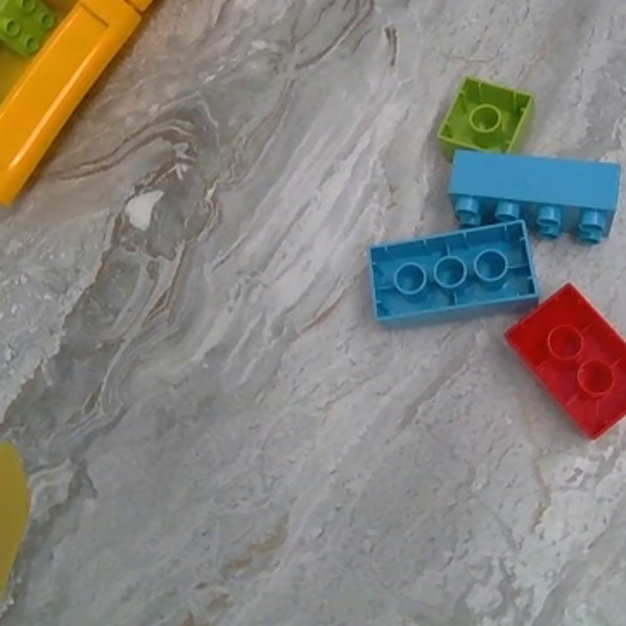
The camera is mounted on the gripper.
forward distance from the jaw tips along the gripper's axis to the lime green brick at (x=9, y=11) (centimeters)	31.5
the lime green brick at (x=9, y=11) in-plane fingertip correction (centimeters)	left 19.3; up 2.0
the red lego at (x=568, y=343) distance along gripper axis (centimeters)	13.8
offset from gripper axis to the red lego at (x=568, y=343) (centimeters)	right 7.7; down 7.3
